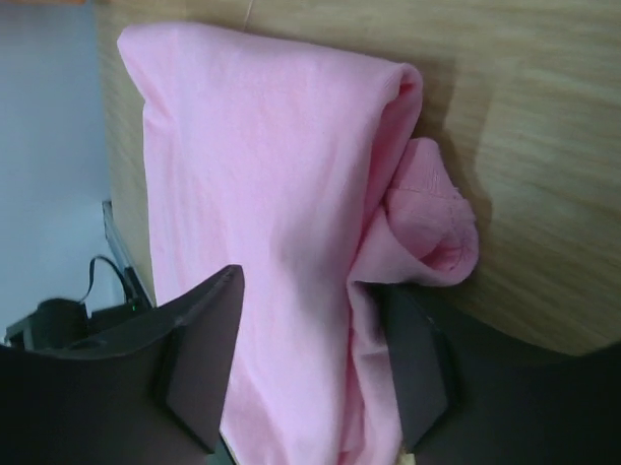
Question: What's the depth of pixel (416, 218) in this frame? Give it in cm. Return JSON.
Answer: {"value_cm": 11.3}

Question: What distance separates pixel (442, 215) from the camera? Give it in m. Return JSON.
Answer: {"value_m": 0.113}

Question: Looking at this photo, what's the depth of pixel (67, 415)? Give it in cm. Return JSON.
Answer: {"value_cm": 5.3}

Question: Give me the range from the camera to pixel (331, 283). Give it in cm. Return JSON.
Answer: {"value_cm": 12.7}

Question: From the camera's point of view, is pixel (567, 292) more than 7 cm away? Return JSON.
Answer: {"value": true}

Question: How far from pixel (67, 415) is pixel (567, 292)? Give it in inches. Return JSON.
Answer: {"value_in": 4.2}

